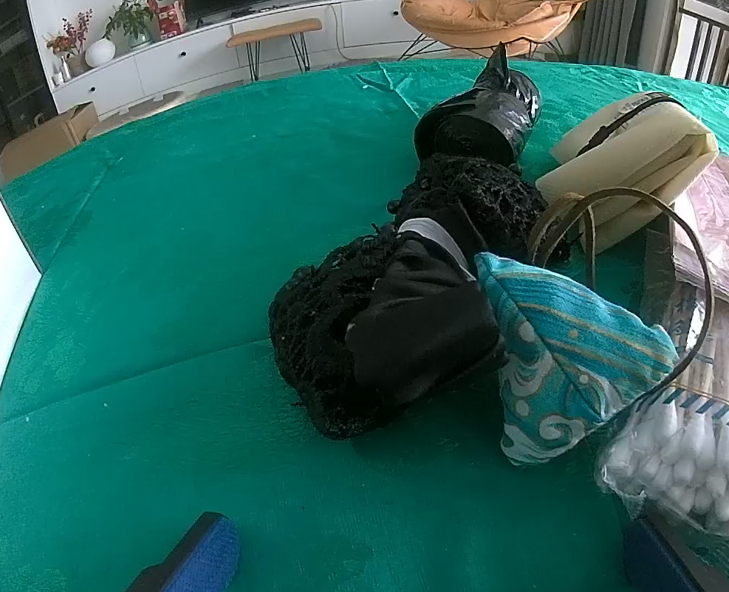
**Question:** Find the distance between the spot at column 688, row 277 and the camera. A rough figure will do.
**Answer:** 123 mm.

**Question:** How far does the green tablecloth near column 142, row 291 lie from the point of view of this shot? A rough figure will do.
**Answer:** 193 mm.

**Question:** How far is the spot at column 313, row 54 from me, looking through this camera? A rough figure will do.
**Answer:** 2345 mm.

